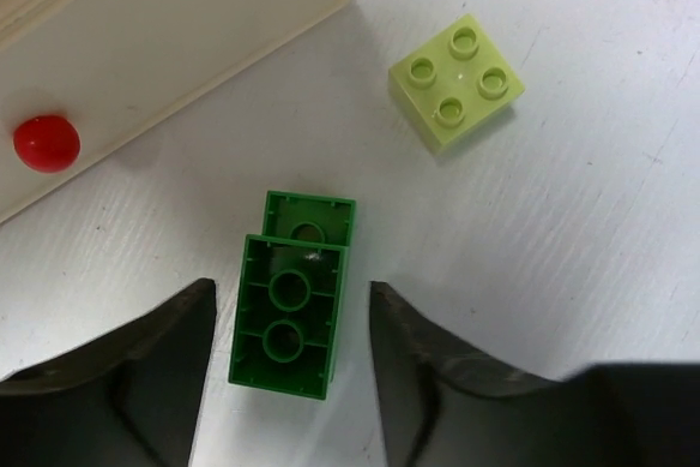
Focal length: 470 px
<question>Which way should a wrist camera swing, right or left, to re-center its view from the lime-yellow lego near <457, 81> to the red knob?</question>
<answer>Left.</answer>
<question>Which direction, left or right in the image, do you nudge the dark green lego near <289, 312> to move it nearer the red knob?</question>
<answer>Left.</answer>
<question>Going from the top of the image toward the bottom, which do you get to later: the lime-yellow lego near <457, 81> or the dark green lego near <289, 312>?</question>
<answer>The dark green lego.</answer>
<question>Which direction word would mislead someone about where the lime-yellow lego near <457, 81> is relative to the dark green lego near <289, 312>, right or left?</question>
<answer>Left.</answer>
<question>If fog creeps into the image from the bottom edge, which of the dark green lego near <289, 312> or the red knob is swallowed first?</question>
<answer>The dark green lego.</answer>
